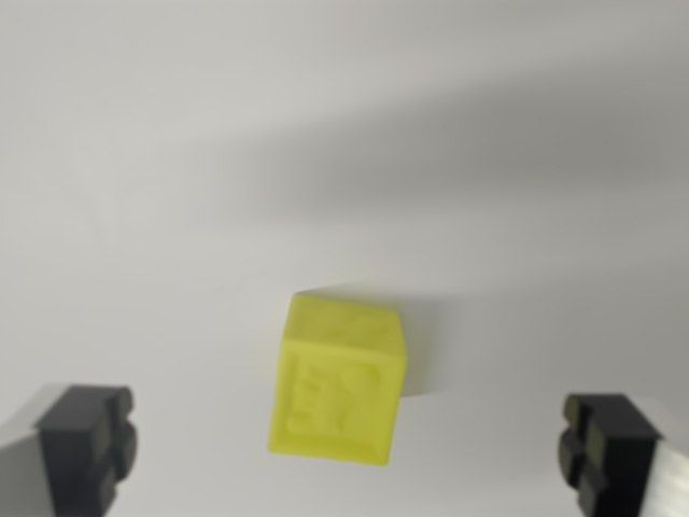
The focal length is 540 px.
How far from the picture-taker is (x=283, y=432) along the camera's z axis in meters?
0.235

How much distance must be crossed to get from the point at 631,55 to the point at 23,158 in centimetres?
28.4

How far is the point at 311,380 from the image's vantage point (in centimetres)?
23.1

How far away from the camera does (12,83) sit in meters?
0.249

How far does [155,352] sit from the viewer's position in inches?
11.21

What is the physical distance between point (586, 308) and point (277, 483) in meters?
0.192

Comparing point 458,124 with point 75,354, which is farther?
point 75,354

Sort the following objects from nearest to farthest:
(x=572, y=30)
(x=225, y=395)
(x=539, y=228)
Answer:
(x=572, y=30) → (x=539, y=228) → (x=225, y=395)

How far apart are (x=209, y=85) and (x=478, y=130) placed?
0.126 meters

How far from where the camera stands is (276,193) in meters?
0.263

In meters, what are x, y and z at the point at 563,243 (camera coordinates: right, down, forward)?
(0.104, -0.008, 0.270)

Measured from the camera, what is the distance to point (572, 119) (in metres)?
0.254

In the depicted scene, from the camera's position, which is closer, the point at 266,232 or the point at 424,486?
the point at 266,232

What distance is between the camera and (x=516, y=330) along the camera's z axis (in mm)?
283

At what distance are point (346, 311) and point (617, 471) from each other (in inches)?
7.12

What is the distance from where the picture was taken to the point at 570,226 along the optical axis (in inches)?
10.55

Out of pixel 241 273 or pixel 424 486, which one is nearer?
pixel 241 273

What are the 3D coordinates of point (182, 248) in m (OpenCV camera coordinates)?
(-0.084, -0.006, 0.270)

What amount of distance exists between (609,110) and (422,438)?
191mm

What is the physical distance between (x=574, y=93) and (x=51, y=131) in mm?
242

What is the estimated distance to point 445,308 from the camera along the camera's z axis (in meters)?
0.279

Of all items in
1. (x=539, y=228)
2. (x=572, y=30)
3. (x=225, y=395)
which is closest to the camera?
(x=572, y=30)

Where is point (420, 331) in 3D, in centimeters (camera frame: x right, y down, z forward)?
(3.5, 3.7, 28.2)
